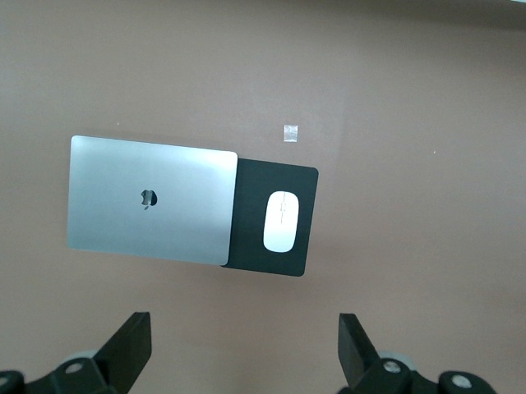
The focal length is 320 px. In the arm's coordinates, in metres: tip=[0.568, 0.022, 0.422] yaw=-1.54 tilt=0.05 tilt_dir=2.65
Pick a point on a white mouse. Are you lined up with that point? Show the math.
White mouse: pixel (283, 204)
Going straight down, the gripper lands at: (265, 204)
Error right in the picture ~ 0.034 m
Error up in the picture ~ -0.001 m
Picture right, in the arm's axes = (cos(yaw), sin(yaw)) = (cos(-1.54), sin(-1.54)) = (0.031, -1.000)
Picture up, in the arm's axes = (-sin(yaw), cos(yaw)) = (1.000, 0.031)
Move = error right * picture right + error up * picture up = 0.034 * (0.031, -1.000) + (-0.001) * (1.000, 0.031) = (0.000, -0.034) m
New position = tip + move = (0.568, 0.022) + (0.000, -0.034) = (0.568, -0.012) m
Length of the move = sqrt(0.000**2 + (-0.034)**2) = 0.034 m
Lined up (within 0.02 m)? 0.034 >= 0.02, so no
